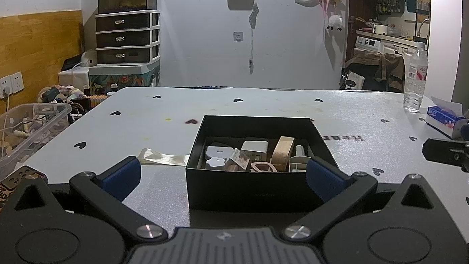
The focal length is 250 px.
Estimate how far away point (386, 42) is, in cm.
242.4
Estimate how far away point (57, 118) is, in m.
0.602
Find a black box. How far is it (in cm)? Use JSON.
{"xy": [219, 190], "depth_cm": 30.8}
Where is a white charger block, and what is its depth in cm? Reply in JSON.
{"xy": [254, 149], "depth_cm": 42.3}
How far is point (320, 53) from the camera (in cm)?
145.8
